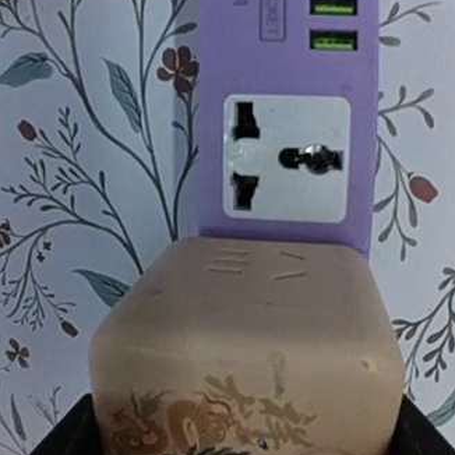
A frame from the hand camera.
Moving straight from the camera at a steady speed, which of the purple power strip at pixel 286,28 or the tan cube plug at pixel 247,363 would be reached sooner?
The tan cube plug.
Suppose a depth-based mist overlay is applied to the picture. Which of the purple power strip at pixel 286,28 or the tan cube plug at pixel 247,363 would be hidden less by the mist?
The tan cube plug.
